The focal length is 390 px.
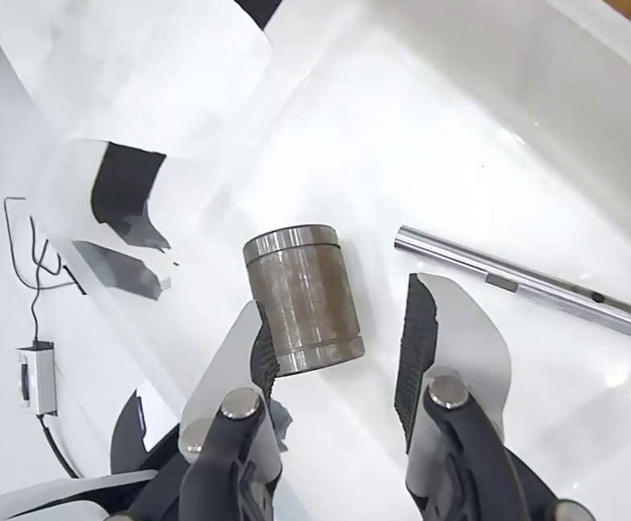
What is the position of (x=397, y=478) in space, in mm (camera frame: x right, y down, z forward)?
(47, 132, 212)

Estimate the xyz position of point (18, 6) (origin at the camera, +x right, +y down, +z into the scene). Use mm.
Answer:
(-276, -236, 395)

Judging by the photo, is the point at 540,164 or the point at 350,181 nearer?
the point at 540,164

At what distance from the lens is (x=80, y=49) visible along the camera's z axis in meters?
0.351

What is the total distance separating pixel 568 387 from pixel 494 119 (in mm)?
145

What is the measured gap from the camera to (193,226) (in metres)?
0.285

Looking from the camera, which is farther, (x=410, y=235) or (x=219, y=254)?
(x=219, y=254)

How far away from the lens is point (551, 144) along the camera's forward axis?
7.18 inches

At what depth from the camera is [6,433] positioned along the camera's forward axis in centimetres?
162.6

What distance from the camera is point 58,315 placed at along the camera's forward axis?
1514mm

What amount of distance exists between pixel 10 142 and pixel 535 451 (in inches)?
81.64

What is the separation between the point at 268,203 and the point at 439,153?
4.37 inches

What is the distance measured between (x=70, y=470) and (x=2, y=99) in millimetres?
1491

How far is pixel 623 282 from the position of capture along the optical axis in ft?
0.532

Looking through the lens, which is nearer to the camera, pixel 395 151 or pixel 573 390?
pixel 573 390

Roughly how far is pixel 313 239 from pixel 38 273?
68.45 inches

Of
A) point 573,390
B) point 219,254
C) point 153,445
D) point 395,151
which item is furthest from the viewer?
point 153,445

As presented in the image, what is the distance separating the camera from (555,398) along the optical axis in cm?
17.4

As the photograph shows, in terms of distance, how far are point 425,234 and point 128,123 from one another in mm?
246

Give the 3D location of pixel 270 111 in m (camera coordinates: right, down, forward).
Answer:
(-0.029, -0.093, 0.262)

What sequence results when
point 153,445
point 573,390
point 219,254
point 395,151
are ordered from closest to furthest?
point 573,390, point 395,151, point 219,254, point 153,445

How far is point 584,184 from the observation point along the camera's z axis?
0.173 m

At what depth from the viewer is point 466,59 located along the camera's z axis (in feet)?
0.665
